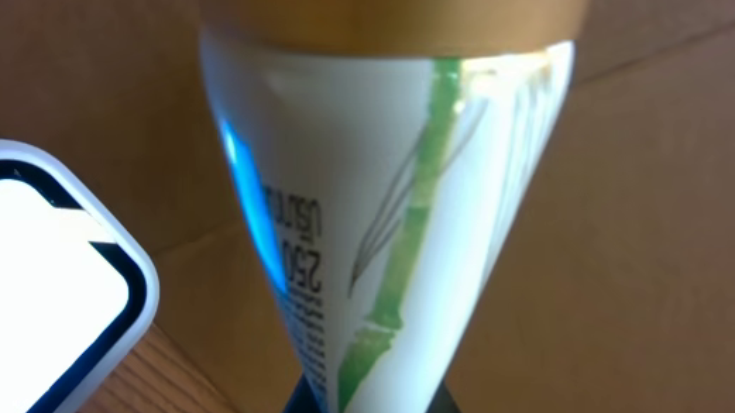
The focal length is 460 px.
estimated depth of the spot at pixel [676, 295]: 23 centimeters
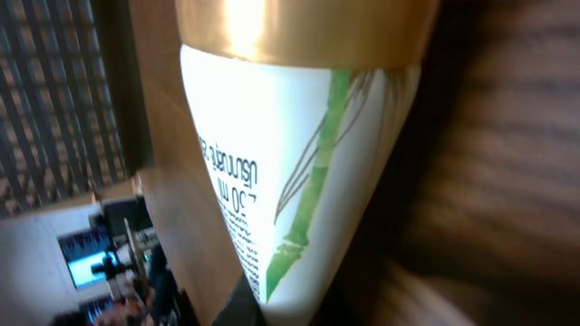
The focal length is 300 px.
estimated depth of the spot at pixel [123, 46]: 42 centimeters
